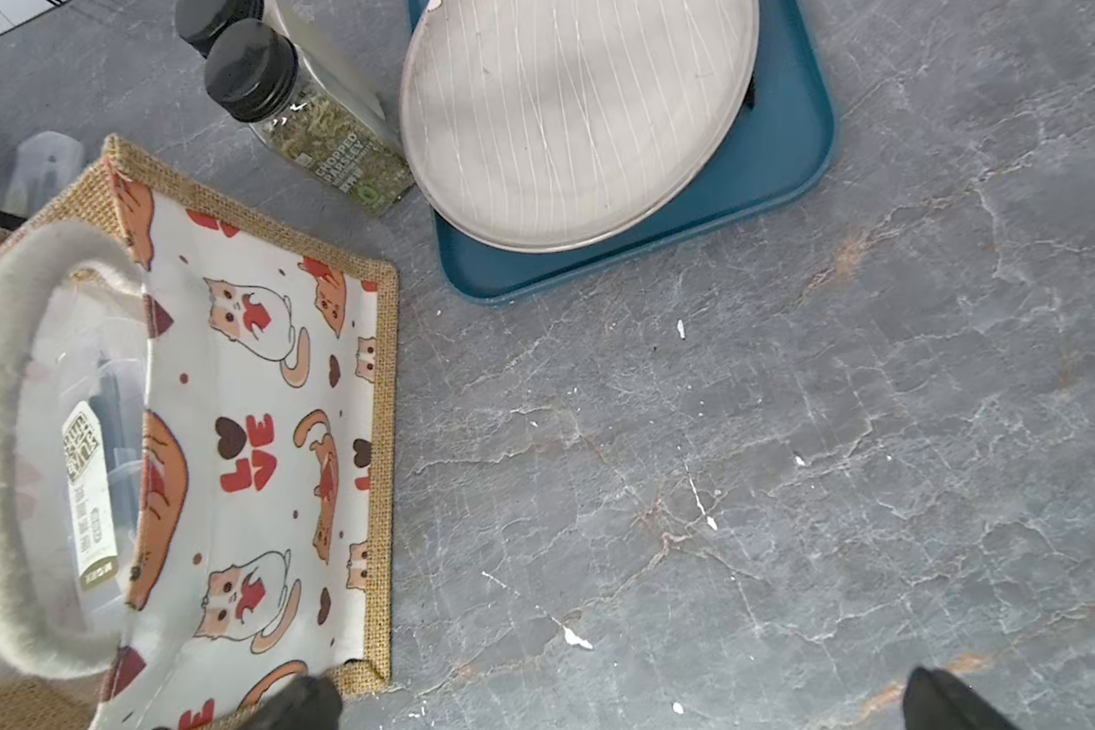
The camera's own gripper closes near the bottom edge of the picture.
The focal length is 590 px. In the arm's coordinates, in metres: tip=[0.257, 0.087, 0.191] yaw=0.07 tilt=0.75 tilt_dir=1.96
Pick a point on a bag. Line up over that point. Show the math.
Bag: pixel (30, 663)
Where the gripper would land: (739, 590)
Error right in the picture ~ -0.143 m
Error up in the picture ~ -0.004 m
Picture right, in the arm's axes = (cos(yaw), sin(yaw)) = (cos(0.07), sin(0.07)) = (0.998, 0.070)
Picture up, in the arm's axes = (-sin(yaw), cos(yaw)) = (-0.070, 0.998)
Move = error right * picture right + error up * picture up = -0.143 * (0.998, 0.070) + (-0.004) * (-0.070, 0.998) = (-0.142, -0.014) m
Goal = tip + move = (0.257, 0.087) + (-0.142, -0.014) = (0.115, 0.073) m
Length of the move = sqrt((-0.142)**2 + (-0.014)**2) = 0.143 m
Lined up before the move (within 0.02 m)? 0.143 >= 0.02, so no
